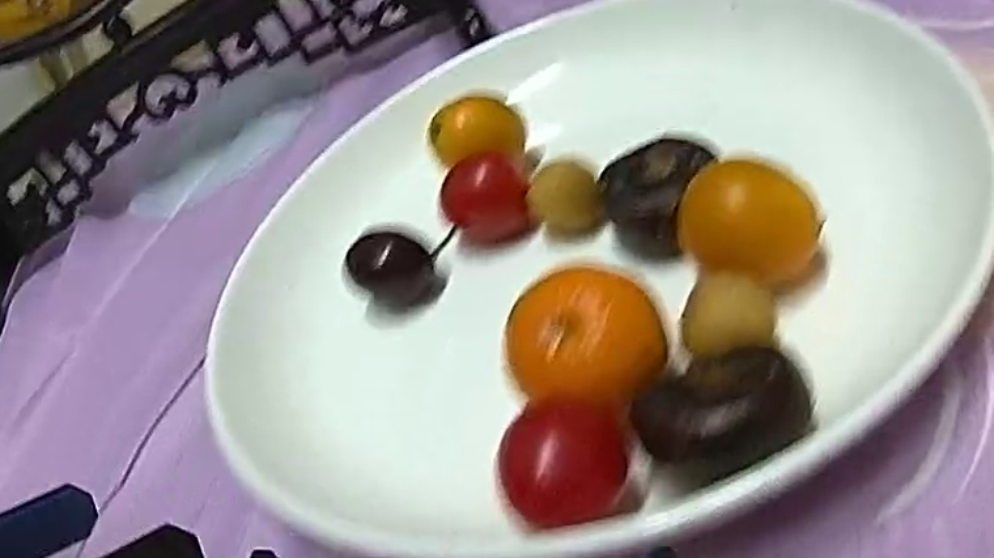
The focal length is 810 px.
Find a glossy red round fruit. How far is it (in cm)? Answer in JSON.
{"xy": [561, 463], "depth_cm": 16.3}
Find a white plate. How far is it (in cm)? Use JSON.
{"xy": [365, 422], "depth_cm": 24.8}
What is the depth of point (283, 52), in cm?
45.2
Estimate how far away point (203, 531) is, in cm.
25.4
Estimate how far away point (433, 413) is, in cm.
23.8
